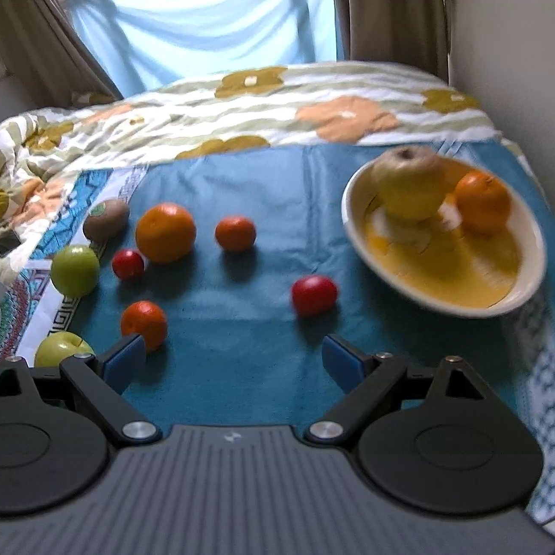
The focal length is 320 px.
### If the red cherry tomato at (313, 293) rolls and bumps the kiwi, does the kiwi get pushed right or left as the camera sees it? Format: JSON
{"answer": "left"}

### To push the kiwi away from the red cherry tomato at (313, 293), which side of the kiwi does my hand go on, right or left, from the camera's view? Format: JSON
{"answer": "right"}

### If they were matching objects, which would take up more pixels in this wrist-camera shot, the red cherry tomato at (313, 293) or the kiwi? Format: JSON
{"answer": "the red cherry tomato"}

### Would rotating the camera to the left push the green fruit at (74, 274) further from the centre of view? Format: JSON
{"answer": "no"}

